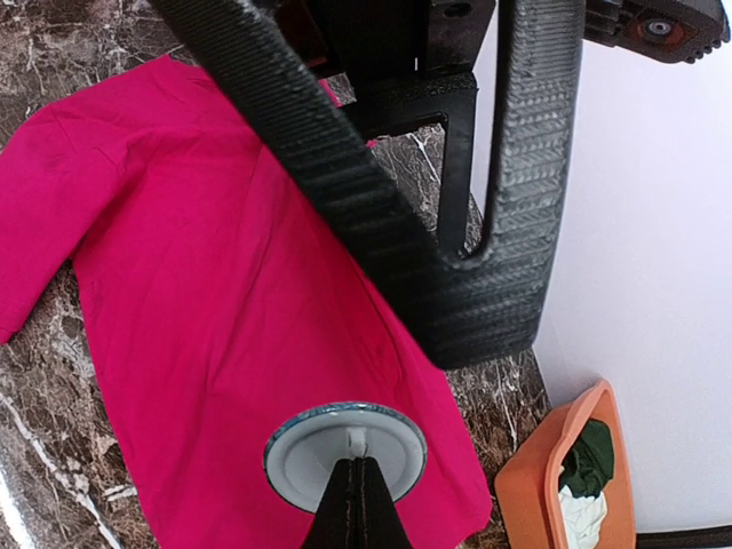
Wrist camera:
Q: distance between the brooch at (343, 446) and the spot at (39, 466), in metres?
Answer: approx 0.239 metres
Under 0.06 metres from the camera, the brooch at (343, 446)?
Answer: no
What is the depth value of the spot at (183, 255), in metres?
Answer: Its depth is about 0.291 metres.
What distance separates the spot at (660, 191) from the spot at (256, 429), in metres?
Answer: Roughly 0.576 metres in a straight line.
How far is the spot at (34, 327) from where the picture was taken, in metres?
Answer: Somewhere near 0.206 metres.
For the spot at (216, 168) and the spot at (39, 466), whose distance to the camera is larger?
Answer: The spot at (216, 168), it's more distant.
